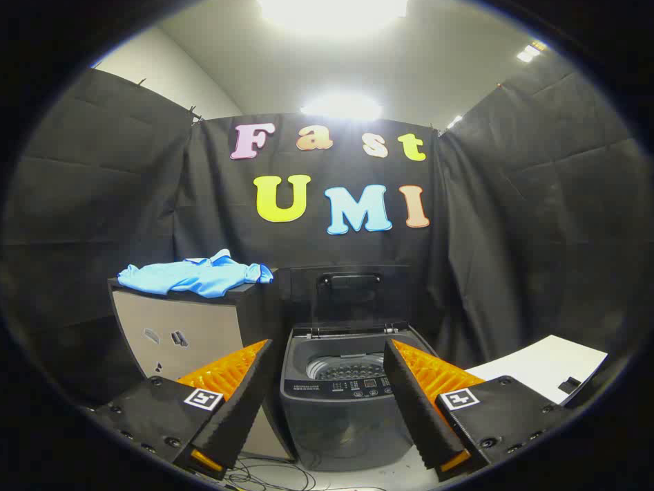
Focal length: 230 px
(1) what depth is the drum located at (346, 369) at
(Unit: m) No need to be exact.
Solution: The drum located at (346, 369) is at a depth of 0.59 meters.
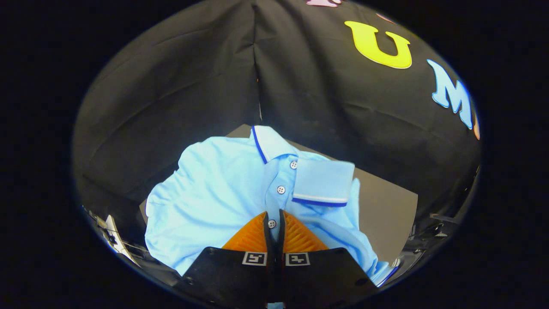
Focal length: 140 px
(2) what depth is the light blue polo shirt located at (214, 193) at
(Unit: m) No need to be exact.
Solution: The light blue polo shirt located at (214, 193) is at a depth of 0.17 meters.
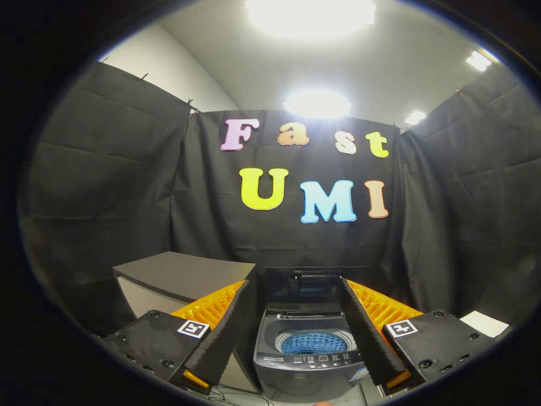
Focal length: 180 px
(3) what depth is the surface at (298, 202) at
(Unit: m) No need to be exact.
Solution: The surface at (298, 202) is at a depth of 1.18 meters.
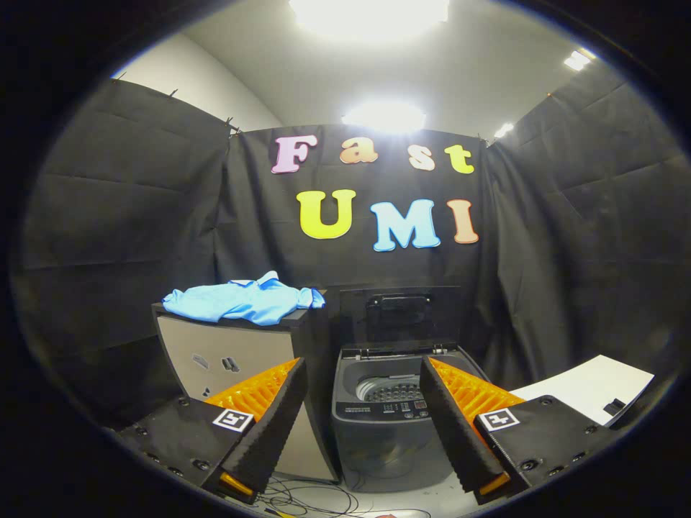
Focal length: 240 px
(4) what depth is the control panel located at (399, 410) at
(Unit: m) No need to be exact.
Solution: The control panel located at (399, 410) is at a depth of 0.39 meters.
